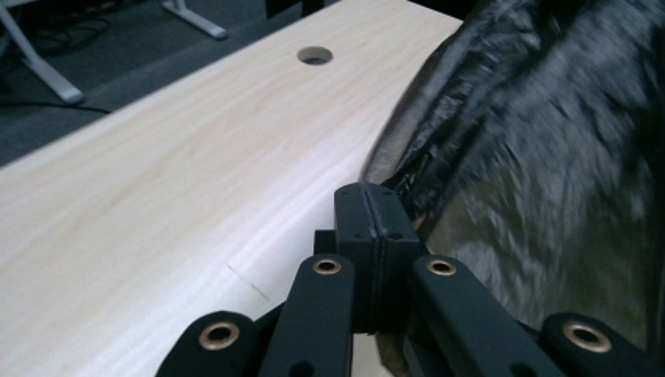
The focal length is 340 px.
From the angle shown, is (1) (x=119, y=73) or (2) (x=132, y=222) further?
(1) (x=119, y=73)

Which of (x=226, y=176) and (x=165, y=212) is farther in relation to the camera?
(x=226, y=176)

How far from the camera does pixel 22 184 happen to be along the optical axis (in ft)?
1.032

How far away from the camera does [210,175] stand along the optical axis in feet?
1.089

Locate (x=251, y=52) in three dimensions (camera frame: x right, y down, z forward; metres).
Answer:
(-0.112, -0.189, 0.472)

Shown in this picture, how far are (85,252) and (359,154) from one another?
0.852 feet

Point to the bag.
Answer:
(532, 157)

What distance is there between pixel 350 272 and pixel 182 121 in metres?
0.363

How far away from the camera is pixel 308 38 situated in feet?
1.647

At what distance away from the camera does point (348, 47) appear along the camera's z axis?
1.608 ft

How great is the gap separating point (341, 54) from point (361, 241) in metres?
0.444

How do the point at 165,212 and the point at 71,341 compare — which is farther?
the point at 165,212

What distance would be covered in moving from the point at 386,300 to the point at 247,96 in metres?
0.374

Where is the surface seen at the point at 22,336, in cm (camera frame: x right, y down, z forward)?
(-21.4, 10.2, 23.5)

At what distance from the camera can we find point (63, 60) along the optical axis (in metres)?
1.600

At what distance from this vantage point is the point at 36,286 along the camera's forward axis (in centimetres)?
25.6

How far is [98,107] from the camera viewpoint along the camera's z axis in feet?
4.599

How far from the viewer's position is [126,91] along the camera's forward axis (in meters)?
1.469
